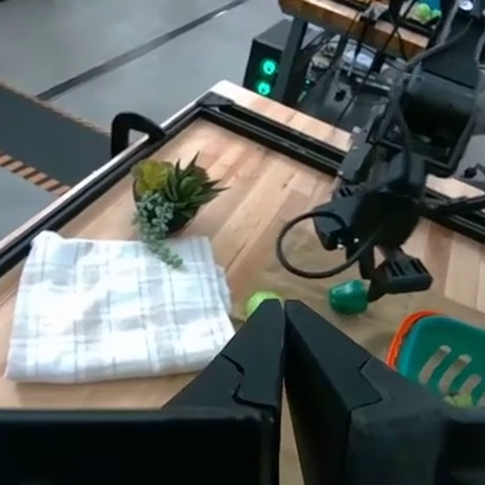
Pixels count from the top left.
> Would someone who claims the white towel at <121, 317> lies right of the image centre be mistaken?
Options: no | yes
yes
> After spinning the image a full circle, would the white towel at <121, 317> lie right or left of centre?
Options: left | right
left
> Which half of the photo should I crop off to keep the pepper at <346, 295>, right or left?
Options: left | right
left
